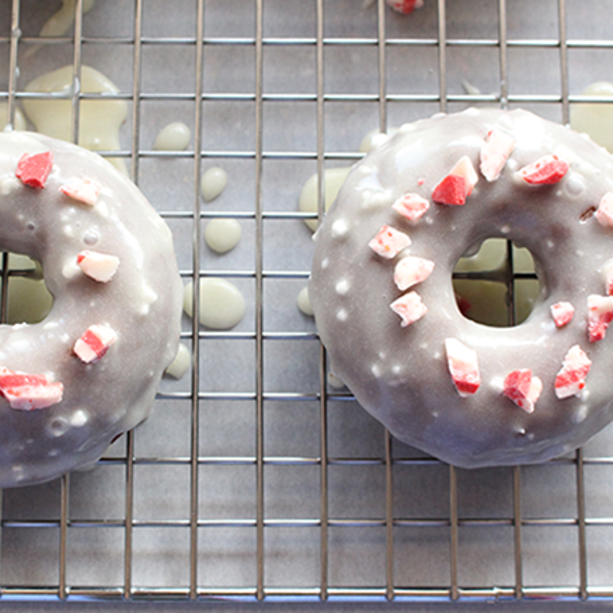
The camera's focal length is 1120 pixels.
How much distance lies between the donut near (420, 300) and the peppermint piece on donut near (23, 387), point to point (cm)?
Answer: 8.9
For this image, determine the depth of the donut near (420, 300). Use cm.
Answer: 24.7
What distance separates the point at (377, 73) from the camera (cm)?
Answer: 30.0
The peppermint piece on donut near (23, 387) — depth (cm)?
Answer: 24.3
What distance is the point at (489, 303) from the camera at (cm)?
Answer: 27.8
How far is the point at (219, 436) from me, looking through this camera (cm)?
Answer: 28.9
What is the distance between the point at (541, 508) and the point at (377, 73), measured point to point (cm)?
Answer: 12.2
